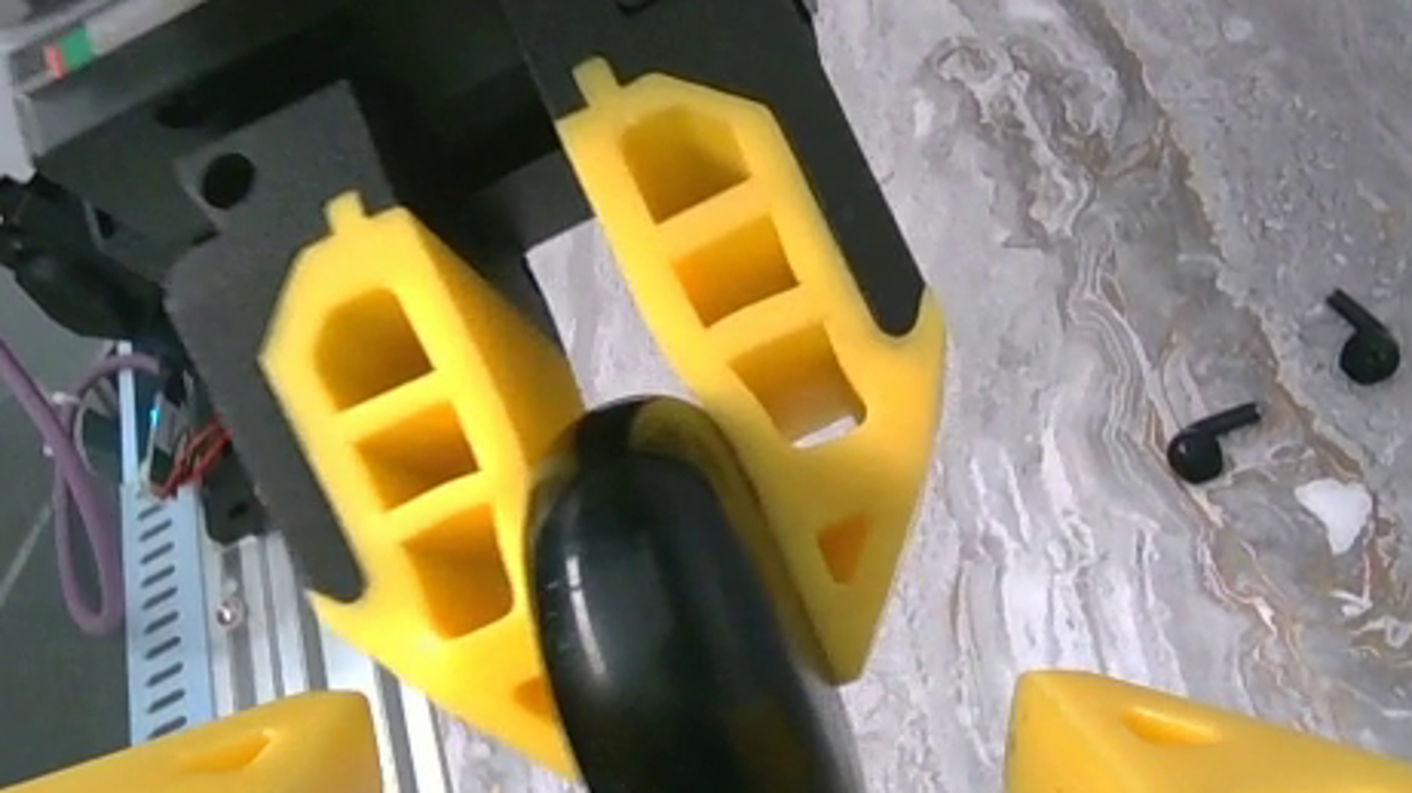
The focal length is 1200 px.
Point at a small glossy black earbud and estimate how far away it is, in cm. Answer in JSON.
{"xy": [1370, 356], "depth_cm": 35.1}
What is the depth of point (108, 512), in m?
0.53
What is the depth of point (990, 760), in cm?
34.5
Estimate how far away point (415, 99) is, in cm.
13.3
